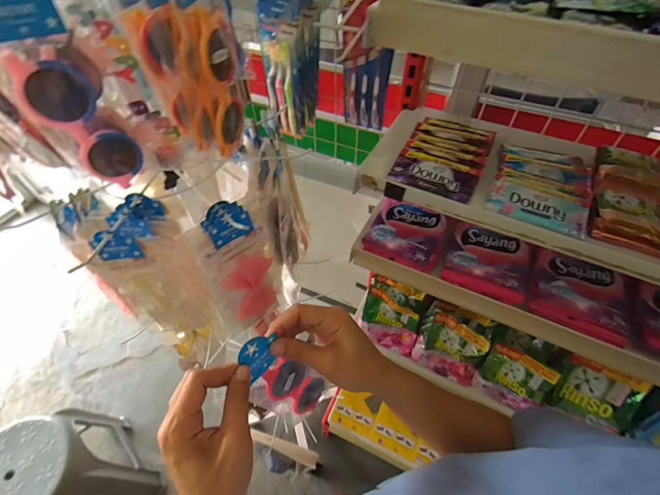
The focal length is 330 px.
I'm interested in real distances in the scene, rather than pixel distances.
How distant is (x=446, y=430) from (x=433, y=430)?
1.3cm

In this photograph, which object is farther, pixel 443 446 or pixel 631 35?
pixel 443 446

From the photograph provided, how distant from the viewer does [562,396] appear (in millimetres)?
719

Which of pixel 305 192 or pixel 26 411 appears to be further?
pixel 26 411

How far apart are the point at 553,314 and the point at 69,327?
2.025 meters

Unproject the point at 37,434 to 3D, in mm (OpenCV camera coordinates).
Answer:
(-826, 528, 946)

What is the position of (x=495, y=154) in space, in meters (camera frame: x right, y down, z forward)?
(0.248, -0.139, 0.500)

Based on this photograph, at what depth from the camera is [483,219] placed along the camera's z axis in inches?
16.83

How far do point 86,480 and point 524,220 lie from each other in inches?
49.34

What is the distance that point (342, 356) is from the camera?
12.26 inches

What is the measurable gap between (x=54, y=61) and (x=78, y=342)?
1814mm

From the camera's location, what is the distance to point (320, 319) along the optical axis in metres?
0.315

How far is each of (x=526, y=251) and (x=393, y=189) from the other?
0.266 m

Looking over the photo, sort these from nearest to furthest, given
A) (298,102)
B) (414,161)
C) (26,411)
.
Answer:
(414,161) → (298,102) → (26,411)

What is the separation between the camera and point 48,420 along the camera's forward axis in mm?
978

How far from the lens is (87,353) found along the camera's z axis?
5.253 feet

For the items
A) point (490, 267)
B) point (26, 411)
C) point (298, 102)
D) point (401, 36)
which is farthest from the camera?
point (26, 411)

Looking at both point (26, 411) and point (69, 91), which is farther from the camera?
point (26, 411)

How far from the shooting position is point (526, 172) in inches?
18.32

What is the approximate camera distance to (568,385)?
0.709 meters

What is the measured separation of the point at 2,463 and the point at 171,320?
90.2cm

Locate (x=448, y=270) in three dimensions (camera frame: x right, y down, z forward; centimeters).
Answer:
(18.7, 3.6, 52.8)

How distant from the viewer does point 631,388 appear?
643 mm
